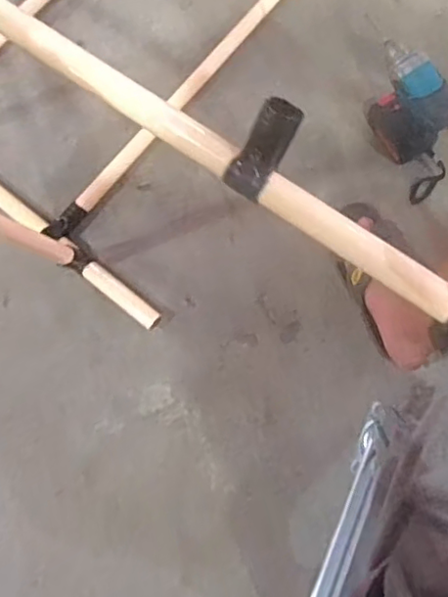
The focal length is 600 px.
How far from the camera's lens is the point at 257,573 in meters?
0.957

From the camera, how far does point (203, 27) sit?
1.049m

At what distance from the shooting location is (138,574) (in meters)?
0.978

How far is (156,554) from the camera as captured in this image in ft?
3.213

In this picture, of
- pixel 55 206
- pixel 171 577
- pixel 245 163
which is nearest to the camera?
pixel 245 163

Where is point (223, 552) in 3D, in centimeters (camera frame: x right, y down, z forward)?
(1.3, 32.6, 96.5)

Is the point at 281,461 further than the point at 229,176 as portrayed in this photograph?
Yes

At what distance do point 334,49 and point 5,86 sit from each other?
1.935ft

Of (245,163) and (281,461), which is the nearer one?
(245,163)

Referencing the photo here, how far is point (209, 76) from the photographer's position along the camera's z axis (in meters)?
1.023

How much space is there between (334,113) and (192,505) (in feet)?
2.043

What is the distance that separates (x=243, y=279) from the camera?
101.2 cm

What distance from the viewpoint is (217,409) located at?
3.239 feet

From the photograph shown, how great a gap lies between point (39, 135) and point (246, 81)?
37.2cm

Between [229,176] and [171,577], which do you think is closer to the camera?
[229,176]

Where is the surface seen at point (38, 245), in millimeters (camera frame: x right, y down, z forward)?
(-251, -88, 928)

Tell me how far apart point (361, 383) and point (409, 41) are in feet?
1.961

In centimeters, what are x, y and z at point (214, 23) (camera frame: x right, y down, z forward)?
(-2.6, -49.9, 104.7)

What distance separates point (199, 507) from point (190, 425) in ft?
0.349

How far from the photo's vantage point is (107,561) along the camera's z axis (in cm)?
98.6

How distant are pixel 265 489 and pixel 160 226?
16.67 inches

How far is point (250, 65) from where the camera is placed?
1.016 meters

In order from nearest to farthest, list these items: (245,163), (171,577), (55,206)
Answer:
(245,163), (171,577), (55,206)
